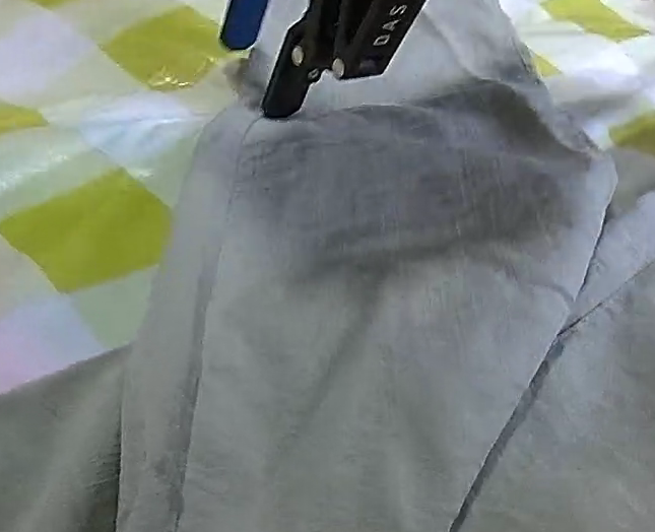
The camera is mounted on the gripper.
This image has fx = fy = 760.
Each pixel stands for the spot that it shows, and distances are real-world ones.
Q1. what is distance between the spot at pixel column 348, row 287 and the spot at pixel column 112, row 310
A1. 0.070 meters.

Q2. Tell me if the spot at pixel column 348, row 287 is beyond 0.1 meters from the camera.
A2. Yep.

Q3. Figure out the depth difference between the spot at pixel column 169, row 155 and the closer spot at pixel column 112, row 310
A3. 0.066 meters.

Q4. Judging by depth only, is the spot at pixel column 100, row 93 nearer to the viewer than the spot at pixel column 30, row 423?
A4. Nope.

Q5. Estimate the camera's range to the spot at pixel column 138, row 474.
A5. 0.162 meters.

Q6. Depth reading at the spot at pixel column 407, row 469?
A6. 0.180 meters.

